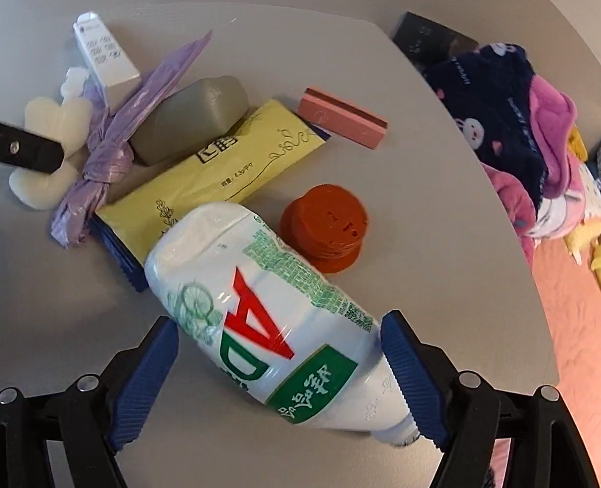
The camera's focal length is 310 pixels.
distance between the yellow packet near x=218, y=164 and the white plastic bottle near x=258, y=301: 7.7 cm.
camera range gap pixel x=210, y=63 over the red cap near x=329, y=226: 7.9 cm.
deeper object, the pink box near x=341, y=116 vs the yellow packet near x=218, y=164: The pink box.
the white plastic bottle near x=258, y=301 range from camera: 10.5 cm.
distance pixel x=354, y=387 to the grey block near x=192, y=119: 14.6 cm.
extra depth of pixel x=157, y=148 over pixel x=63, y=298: 3.1 cm.
